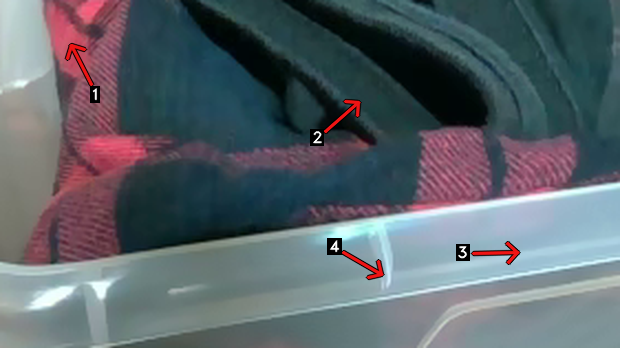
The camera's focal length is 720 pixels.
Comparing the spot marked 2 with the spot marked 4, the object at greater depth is the spot marked 2.
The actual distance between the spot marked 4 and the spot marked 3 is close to 2cm.
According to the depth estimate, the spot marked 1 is 17cm from the camera.
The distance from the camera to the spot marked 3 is 12cm.
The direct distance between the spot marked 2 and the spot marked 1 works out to 7cm.
